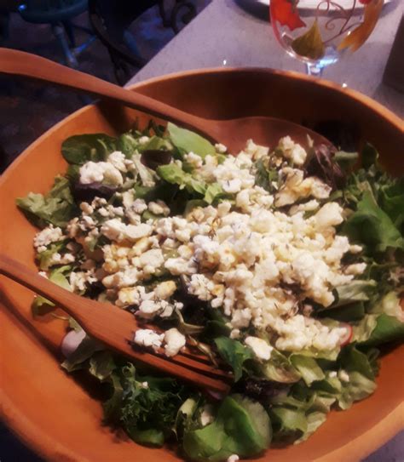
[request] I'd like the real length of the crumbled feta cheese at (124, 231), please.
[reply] 1.5 inches
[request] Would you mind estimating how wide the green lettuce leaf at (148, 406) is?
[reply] 2.0 inches
